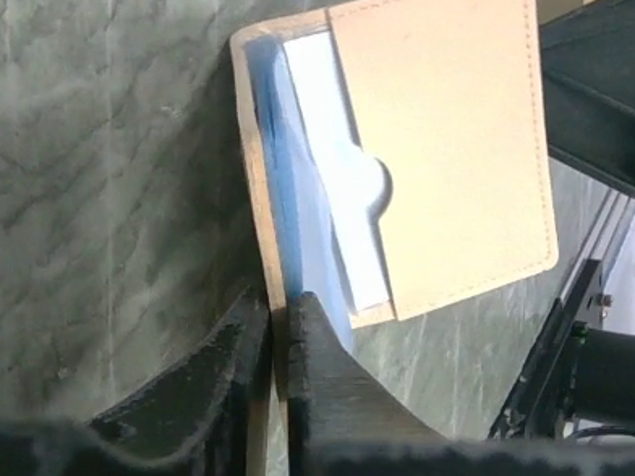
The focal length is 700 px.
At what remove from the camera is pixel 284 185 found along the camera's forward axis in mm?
149

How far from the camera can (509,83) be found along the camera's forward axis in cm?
18.8

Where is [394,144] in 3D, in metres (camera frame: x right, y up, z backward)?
(0.021, 0.025, -0.188)

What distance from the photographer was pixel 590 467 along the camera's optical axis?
0.112 ft

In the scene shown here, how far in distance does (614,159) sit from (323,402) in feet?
0.586

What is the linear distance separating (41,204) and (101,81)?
0.029 meters

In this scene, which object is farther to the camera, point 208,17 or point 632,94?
point 632,94

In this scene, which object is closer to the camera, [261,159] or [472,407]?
[261,159]

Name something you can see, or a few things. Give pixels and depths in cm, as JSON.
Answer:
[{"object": "whitish strip", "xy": [339, 154], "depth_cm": 18.5}]

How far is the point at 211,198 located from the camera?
0.589ft

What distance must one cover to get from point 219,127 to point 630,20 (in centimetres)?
13.1

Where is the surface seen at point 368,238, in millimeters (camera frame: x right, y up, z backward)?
(14, 0, -196)

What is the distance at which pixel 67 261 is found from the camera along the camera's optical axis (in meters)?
0.144

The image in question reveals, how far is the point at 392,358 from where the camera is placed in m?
0.277

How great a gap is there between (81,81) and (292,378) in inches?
3.22

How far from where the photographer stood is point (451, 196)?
0.645ft

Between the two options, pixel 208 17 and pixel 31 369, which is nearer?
pixel 31 369

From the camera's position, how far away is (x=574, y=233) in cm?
50.9
